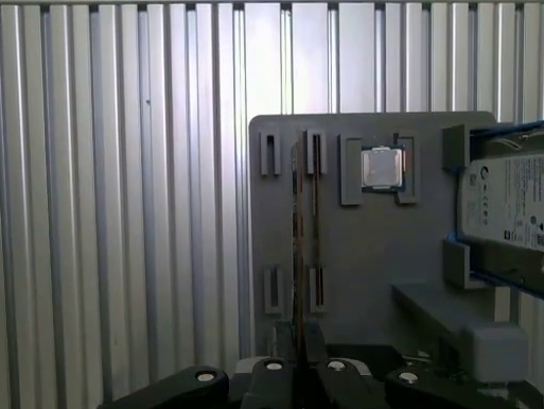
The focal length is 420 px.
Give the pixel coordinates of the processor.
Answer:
(382,170)

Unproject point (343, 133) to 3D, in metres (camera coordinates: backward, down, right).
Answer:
(-0.342, -0.058, 0.058)

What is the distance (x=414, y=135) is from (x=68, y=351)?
0.34 m

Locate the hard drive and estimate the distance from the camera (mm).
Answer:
(530, 206), 259 mm

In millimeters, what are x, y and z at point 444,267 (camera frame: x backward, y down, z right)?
(-351, 52, 145)

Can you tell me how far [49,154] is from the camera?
13.48 inches

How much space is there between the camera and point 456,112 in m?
0.35

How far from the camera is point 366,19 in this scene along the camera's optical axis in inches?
13.65

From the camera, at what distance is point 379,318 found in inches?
13.92

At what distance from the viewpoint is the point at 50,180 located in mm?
343

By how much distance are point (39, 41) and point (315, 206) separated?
10.35 inches

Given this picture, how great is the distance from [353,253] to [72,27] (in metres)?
0.30

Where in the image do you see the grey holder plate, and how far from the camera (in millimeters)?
[370, 253], 351 millimeters

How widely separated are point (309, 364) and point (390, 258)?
0.25 metres

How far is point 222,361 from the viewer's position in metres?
0.35

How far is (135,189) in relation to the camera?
34.6 centimetres

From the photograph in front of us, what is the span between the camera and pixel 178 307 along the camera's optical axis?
0.35m
